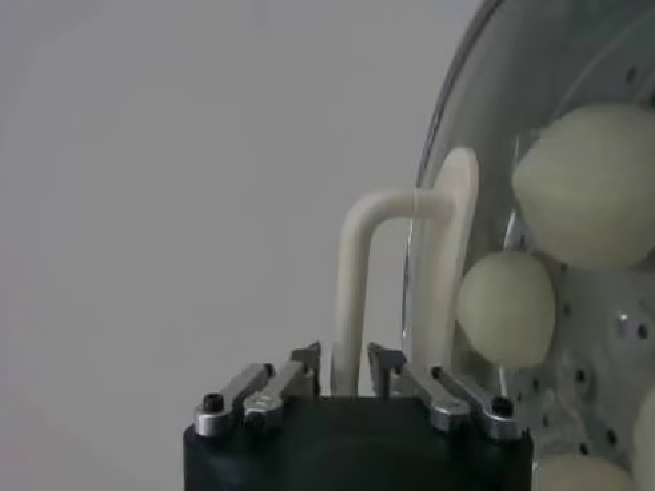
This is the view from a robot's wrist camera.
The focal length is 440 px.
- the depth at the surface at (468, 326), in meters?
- It's about 0.283 meters away.
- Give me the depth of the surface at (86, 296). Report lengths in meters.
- Close to 0.531 meters.
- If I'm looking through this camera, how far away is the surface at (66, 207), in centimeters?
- 50.6 centimeters, roughly.
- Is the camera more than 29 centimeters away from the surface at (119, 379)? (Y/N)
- Y.
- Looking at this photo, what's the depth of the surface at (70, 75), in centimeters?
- It's about 47.3 centimeters away.
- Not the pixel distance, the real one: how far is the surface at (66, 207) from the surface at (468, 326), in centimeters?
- Somewhere around 46.4 centimeters.
